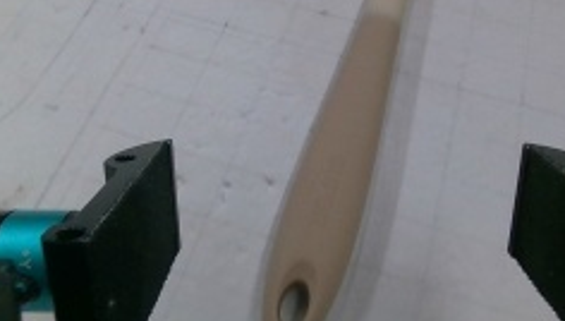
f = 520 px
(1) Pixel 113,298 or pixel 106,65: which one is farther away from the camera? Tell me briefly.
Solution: That would be pixel 106,65.
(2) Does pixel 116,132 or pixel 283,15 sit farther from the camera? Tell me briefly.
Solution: Pixel 283,15 sits farther back.
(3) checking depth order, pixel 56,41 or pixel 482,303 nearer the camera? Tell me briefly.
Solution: Looks like pixel 482,303.
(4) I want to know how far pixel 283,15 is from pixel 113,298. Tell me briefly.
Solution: I get 161 millimeters.
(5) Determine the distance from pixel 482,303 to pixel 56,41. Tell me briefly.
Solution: Close to 182 millimeters.
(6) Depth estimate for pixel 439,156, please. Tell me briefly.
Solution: About 184 millimeters.
